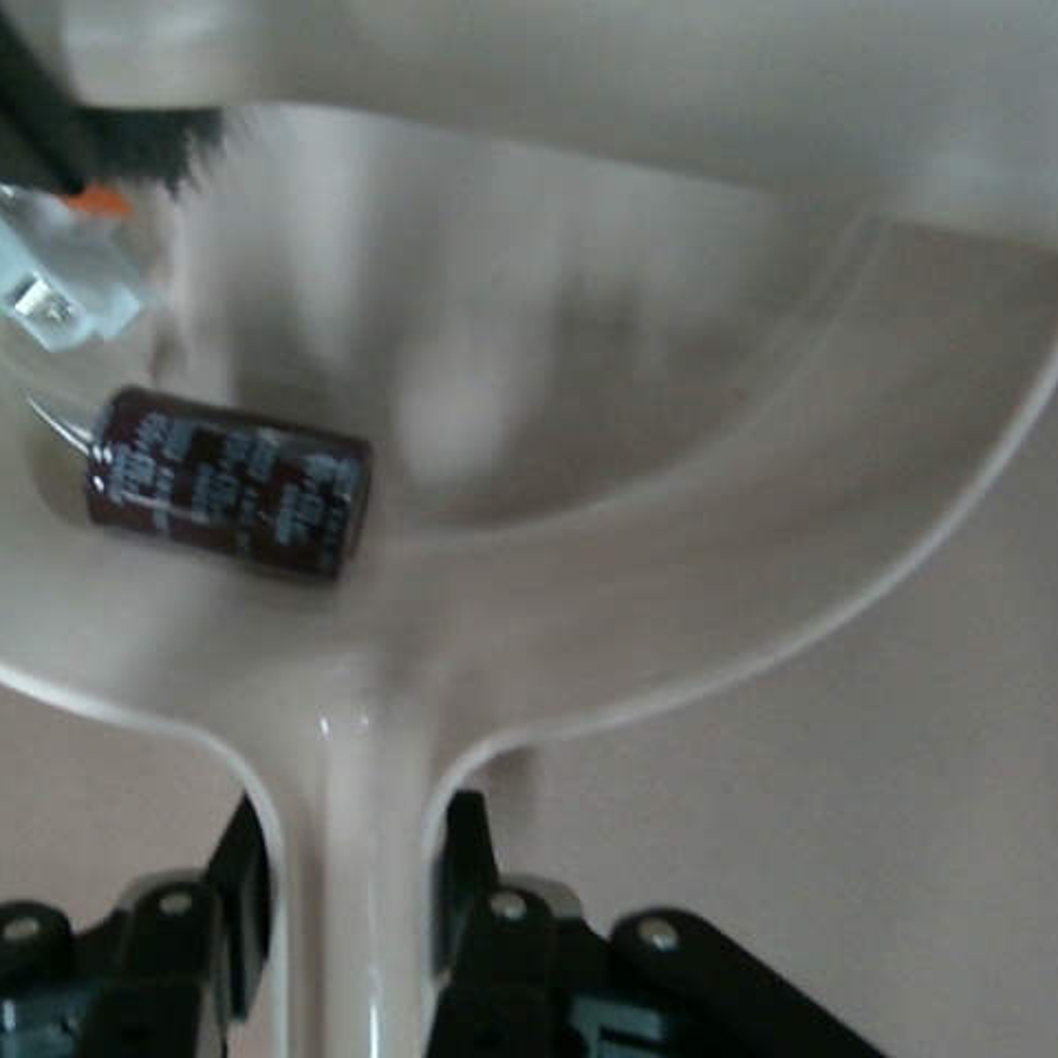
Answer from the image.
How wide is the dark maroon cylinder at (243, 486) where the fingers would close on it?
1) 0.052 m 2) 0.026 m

2

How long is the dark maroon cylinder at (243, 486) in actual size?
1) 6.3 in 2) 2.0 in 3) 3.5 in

2

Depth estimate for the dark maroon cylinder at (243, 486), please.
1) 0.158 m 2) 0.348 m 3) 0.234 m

1

